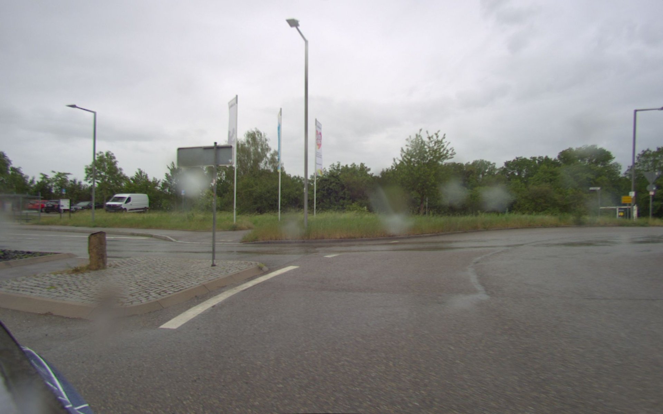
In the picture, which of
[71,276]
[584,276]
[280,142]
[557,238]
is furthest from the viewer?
[280,142]

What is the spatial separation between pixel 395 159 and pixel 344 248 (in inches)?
675

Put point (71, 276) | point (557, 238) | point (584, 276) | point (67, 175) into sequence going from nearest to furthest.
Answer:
point (584, 276), point (71, 276), point (557, 238), point (67, 175)

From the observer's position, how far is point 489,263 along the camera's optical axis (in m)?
7.86

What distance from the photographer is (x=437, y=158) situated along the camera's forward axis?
2591 cm

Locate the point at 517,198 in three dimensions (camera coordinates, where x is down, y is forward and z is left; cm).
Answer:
(-102, 4969, -2751)

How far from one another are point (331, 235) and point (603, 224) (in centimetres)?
1545

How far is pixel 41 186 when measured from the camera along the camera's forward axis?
1937 inches

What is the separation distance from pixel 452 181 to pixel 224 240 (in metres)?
18.5

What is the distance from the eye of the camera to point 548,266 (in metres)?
7.21

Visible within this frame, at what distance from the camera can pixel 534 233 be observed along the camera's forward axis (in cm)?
1459

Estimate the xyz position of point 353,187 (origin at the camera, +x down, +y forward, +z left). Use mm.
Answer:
(-2609, 51046, -4059)

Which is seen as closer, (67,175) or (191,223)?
(191,223)

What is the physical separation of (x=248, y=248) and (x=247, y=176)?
3333 centimetres

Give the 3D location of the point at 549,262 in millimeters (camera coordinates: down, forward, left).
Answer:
(1220, 7688, -4989)

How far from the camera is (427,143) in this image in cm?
2896

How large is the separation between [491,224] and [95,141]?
1059 inches

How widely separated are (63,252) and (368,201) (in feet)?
130

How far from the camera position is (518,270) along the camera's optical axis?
22.7 feet

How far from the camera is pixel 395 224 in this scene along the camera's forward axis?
14508mm

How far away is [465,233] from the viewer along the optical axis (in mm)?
16126

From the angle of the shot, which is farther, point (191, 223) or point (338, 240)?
point (191, 223)
